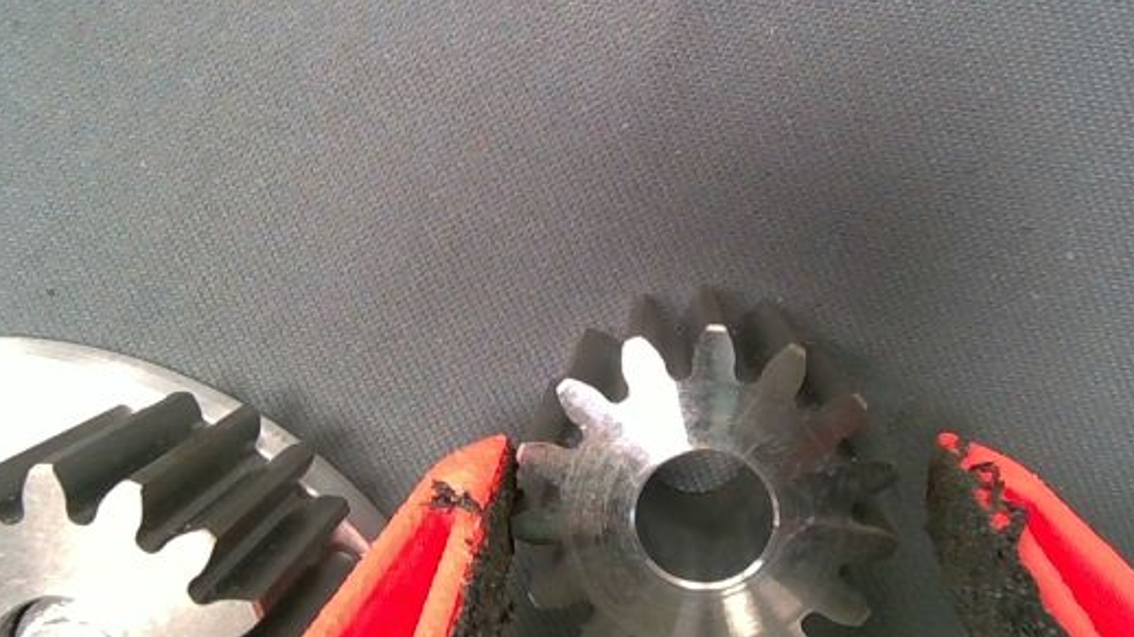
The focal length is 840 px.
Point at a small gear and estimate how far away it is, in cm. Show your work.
Location: (699, 506)
Opposite edges: (577, 362), (803, 621)
Size in the image = sqrt((803 - 577)^2 + (621 - 362)^2) = 344 px
Physical size ≈ 3.7 cm
Distance from the camera = focal length * physical size / size in the image = 840 * 3.7 / 344 = 9.0 cm
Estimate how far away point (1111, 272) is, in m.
0.112
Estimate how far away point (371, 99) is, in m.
0.110
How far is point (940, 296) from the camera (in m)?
0.113
